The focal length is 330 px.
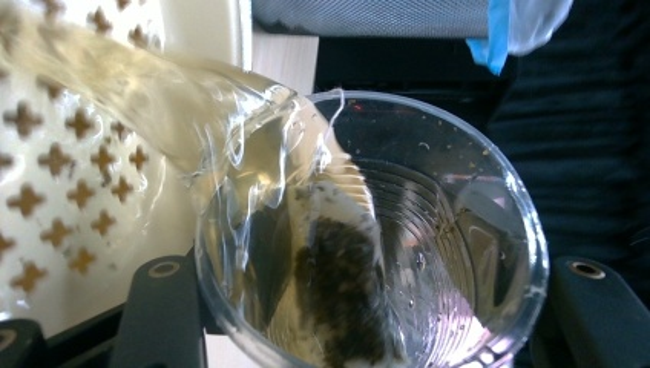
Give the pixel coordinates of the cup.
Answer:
(453, 223)

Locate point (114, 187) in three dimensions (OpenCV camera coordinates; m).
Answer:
(-0.063, 0.001, 0.099)

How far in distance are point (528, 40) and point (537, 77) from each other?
1.738 m

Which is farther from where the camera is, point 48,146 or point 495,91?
point 495,91

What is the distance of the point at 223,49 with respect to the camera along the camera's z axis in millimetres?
109

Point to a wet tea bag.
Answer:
(338, 282)

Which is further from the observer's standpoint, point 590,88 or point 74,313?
point 590,88

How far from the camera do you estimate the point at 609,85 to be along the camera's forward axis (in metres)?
1.574

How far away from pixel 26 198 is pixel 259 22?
31.4 cm

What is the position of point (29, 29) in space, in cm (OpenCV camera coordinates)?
(-6.5, -3.4, 7.3)

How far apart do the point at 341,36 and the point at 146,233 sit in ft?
1.004

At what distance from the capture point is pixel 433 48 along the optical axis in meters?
1.528

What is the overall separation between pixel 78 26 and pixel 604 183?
2026 millimetres

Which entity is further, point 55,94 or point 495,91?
point 495,91

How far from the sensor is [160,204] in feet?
0.319

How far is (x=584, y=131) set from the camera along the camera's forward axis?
1.592 meters

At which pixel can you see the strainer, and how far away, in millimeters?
(52, 175), 82 millimeters

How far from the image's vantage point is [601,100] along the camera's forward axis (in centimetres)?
157.6

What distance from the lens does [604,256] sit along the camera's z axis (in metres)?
1.571

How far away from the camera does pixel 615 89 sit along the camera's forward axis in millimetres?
1563
